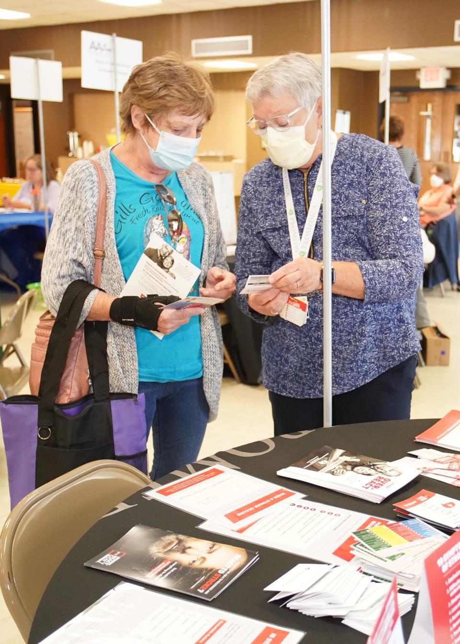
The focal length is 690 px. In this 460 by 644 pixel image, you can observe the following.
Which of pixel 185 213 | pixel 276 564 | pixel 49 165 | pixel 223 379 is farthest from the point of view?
pixel 49 165

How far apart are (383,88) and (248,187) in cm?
259

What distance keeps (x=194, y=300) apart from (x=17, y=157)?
40.6 ft

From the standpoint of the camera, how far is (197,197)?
6.36 feet

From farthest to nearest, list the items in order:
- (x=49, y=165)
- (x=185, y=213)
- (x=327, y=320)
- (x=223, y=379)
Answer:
(x=49, y=165), (x=223, y=379), (x=185, y=213), (x=327, y=320)

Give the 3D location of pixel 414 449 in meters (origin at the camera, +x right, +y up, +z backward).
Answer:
(0.40, -0.28, -1.50)

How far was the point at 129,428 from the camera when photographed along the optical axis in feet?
5.78

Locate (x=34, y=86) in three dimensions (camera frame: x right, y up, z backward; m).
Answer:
(-1.52, 1.83, -5.38)

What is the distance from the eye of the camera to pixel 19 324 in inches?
133

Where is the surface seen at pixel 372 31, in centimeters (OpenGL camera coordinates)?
(172, 349, -834)

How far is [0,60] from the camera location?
10.7 m

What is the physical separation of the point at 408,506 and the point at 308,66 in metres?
1.10

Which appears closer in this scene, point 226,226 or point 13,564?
point 13,564

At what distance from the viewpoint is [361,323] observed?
1.80m

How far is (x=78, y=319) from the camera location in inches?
67.8

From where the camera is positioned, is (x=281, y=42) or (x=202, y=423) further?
(x=281, y=42)

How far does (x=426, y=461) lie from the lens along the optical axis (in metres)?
1.42

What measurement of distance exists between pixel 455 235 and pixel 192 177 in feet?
19.6

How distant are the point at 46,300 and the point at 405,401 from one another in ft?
3.26

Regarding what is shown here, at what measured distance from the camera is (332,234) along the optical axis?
5.84 ft

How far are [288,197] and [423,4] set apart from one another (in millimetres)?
7333

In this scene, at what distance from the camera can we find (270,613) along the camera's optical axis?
939mm

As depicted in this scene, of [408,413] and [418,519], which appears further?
[408,413]
